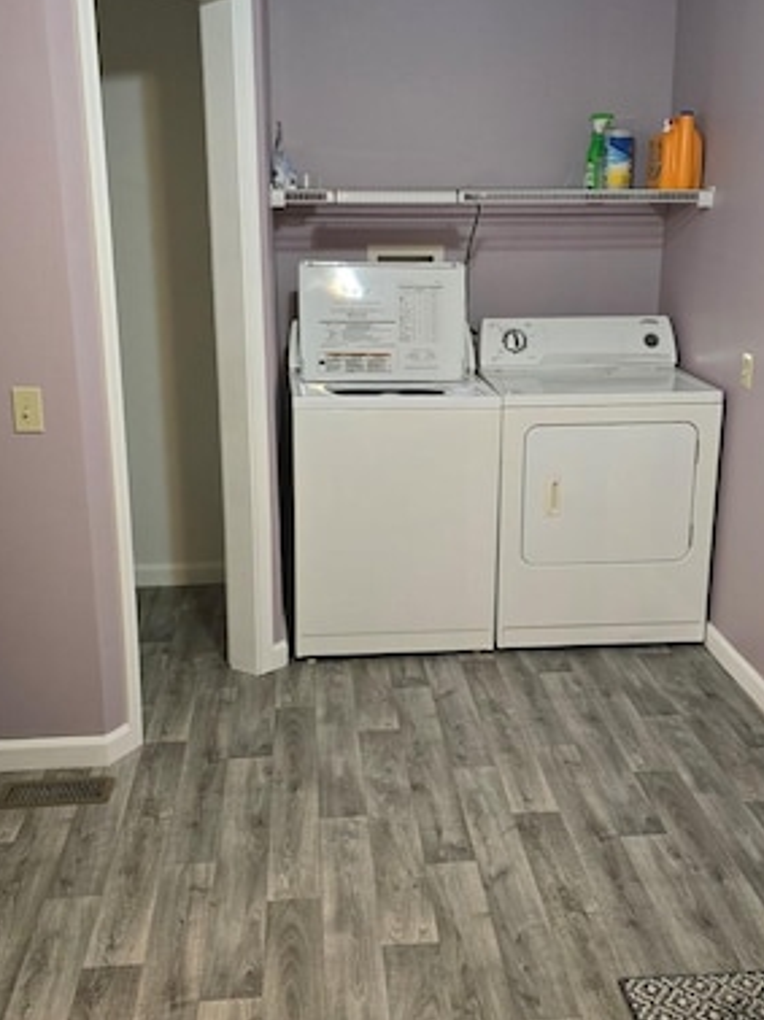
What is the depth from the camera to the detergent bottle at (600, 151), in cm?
403.1
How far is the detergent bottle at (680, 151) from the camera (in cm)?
383.0
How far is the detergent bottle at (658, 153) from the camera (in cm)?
399.8
